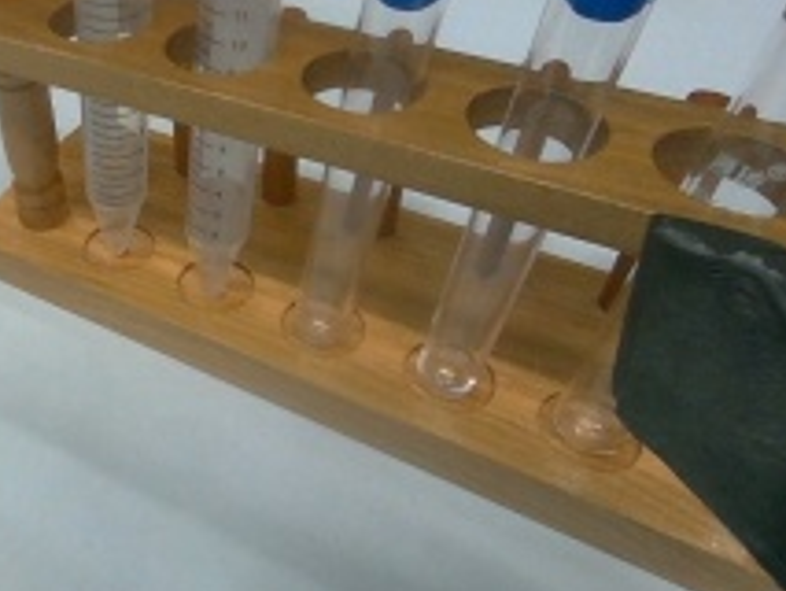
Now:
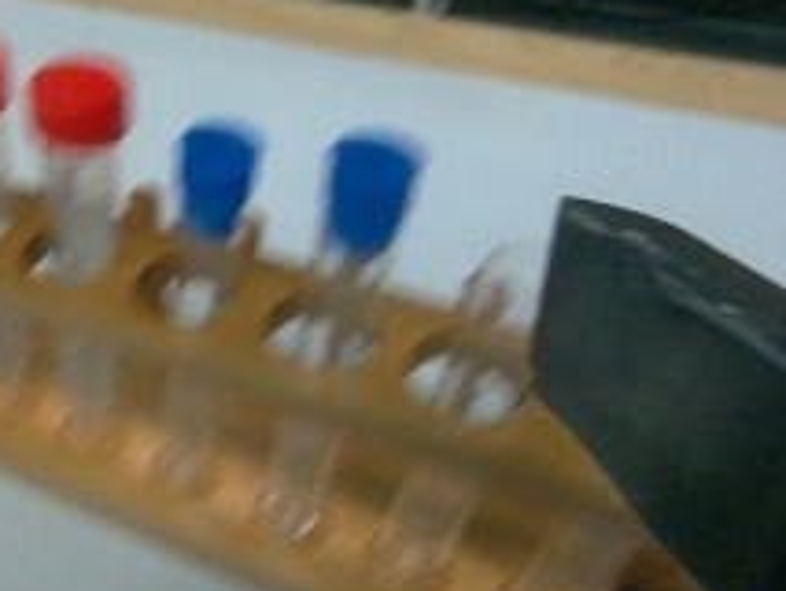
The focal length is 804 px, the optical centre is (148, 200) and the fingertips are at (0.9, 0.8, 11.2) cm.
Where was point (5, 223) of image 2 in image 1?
[142, 17]
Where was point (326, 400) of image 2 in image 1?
[559, 184]
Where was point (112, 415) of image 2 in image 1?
[239, 264]
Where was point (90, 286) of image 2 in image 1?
[243, 79]
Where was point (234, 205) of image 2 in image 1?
out of view
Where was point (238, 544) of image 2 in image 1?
[388, 399]
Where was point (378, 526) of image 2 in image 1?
[551, 389]
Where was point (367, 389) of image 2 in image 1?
[610, 177]
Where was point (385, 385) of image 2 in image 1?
[633, 173]
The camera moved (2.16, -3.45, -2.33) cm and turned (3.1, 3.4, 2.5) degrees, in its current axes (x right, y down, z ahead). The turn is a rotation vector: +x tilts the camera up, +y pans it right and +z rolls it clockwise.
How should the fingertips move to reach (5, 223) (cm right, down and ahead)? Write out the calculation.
In image 1: (142, 17)
Lens distortion: small
With the camera's turn undone = (142, 17) rotated by (-3.1, -3.4, -2.5) degrees = (88, 63)
Shift in y = 63 - 223 = -160 px
Pixels from centre = 63 - 200 = -137 px
Depth = (focal length * move down - pixels from centre * move ahead) / shift = (804 * (-3.45) - (-137) * (-2.33)) / (-160) = (-2773.8 - 319.21) / (-160) = -3093.01 / (-160) = 19.3 cm
Right of the camera = (x - centre x) * depth / focal length = (5 - 148) * 19.3 / 804 = -3.4 cm
Down from the camera = (y - centre y) * depth / focal length = (223 - 200) * 19.3 / 804 = 0.6 cm
Offset = (right, down, depth) - fingertips = (-3.4, 0.6, 19.3) - (0.9, 0.8, 11.2) = (-4.3, -0.2, 8.1) cm
Between the fingers? no
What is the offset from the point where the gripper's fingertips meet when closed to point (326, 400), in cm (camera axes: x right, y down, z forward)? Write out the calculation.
In image 1: (559, 184)
Lens distortion: small
With the camera's turn undone = (559, 184) rotated by (-3.1, -3.4, -2.5) degrees = (500, 211)
Shift in y = 211 - 400 = -189 px
Pixels from centre = 211 - 200 = 11 px
Depth = (focal length * move down - pixels from centre * move ahead) / shift = (804 * (-3.45) - 11 * (-2.33)) / (-189) = (-2773.8 - (-25.63)) / (-189) = -2748.17 / (-189) = 14.5 cm
Right of the camera = (x - centre x) * depth / focal length = (326 - 148) * 14.5 / 804 = 3.2 cm
Down from the camera = (y - centre y) * depth / focal length = (400 - 200) * 14.5 / 804 = 3.6 cm
Offset = (right, down, depth) - fingertips = (3.2, 3.6, 14.5) - (0.9, 0.8, 11.2) = (2.3, 2.8, 3.3) cm
Between the fingers? no
